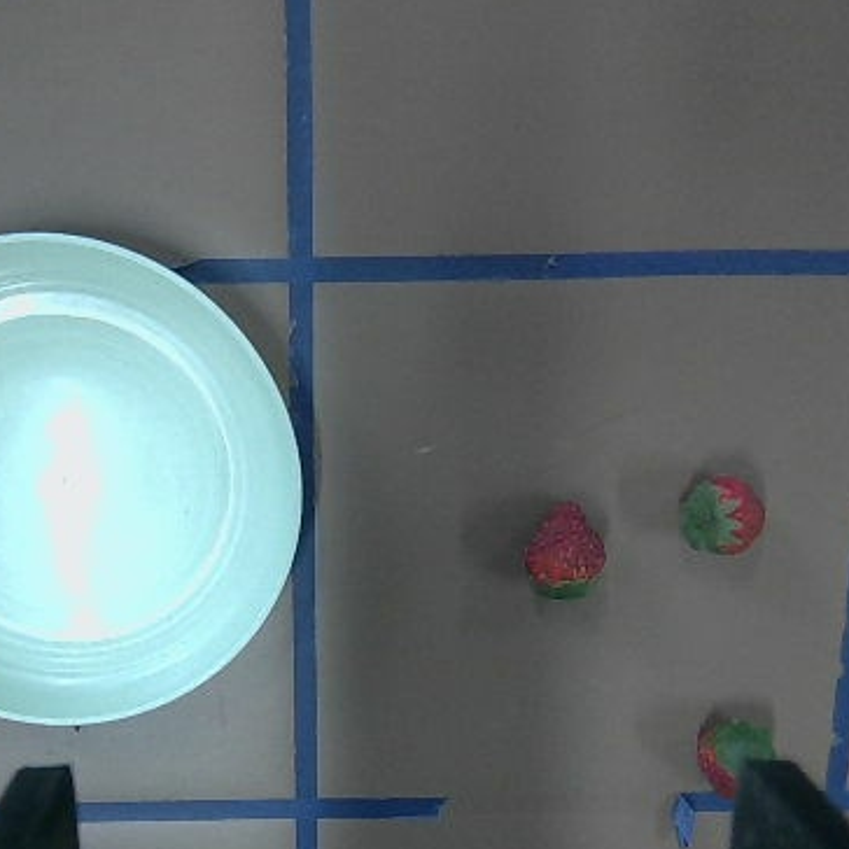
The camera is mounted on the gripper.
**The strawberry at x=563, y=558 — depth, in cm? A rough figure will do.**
44

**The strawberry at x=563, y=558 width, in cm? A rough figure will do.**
3

